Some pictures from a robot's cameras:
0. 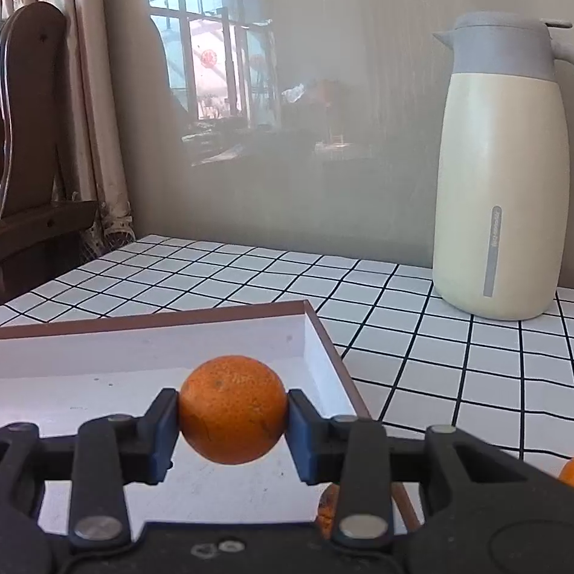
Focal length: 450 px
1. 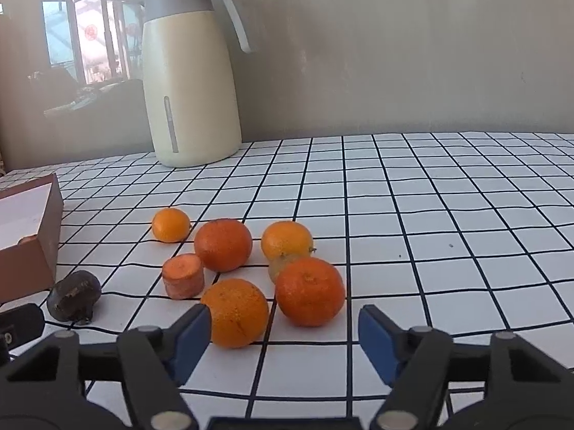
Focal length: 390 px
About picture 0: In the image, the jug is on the right.
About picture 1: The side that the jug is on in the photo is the left.
